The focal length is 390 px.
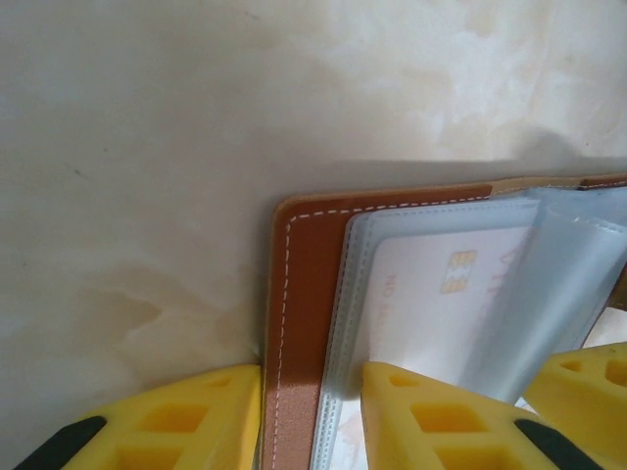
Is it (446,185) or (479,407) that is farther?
(446,185)

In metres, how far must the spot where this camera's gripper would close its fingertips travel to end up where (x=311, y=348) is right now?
0.01

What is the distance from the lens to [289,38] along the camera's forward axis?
6.4 cm

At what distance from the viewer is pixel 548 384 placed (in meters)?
0.13

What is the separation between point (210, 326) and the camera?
3.11 inches

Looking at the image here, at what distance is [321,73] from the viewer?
0.07m

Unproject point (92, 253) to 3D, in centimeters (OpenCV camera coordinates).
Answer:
(-3.5, 0.2, 6.2)

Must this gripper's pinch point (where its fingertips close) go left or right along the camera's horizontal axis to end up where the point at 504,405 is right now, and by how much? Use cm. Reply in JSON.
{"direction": "right", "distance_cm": 3.4}

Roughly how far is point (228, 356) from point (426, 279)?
0.05m

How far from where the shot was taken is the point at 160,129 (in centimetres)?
6.0

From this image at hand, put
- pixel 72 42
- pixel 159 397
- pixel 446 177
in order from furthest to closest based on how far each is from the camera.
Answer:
1. pixel 446 177
2. pixel 159 397
3. pixel 72 42

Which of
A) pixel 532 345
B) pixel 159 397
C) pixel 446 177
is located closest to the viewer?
pixel 159 397

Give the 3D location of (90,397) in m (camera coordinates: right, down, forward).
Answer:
(-0.041, 0.030, 0.073)

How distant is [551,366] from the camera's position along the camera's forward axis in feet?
0.42

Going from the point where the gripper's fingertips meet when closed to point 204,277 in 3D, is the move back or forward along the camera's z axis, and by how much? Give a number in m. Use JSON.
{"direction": "back", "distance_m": 0.020}

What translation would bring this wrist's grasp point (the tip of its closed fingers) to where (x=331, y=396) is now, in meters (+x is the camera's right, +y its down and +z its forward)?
(0.005, 0.005, 0.003)

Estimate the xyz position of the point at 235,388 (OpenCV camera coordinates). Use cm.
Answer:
(-1.4, 2.9, 7.5)

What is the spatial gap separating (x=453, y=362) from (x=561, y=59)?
0.286 ft

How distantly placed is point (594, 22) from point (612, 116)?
35mm

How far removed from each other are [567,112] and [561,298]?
0.177 ft

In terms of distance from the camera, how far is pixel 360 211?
7.8cm

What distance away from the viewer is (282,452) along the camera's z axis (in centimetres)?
10.1

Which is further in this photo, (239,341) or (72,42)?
(239,341)

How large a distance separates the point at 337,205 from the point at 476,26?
4.9cm

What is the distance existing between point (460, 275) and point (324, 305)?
0.121ft

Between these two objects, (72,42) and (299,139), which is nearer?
(72,42)

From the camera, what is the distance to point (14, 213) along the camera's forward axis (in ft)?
0.18
